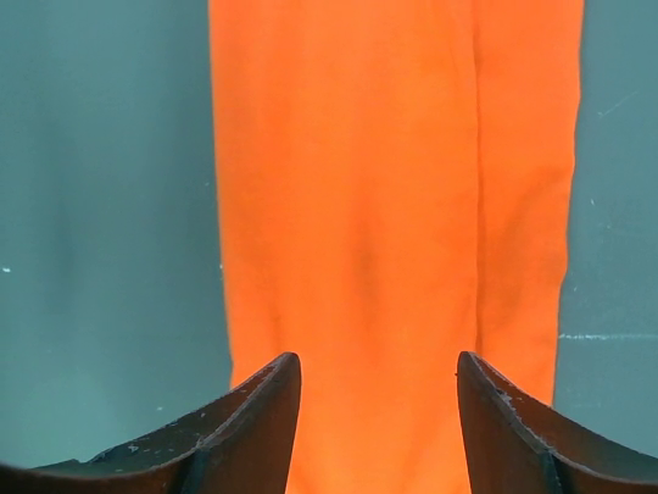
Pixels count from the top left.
Guess how far the orange cloth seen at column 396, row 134 is from the lens.
=> 24.0 centimeters
sideways offset the orange cloth vs gripper
=> right 0.8 centimeters
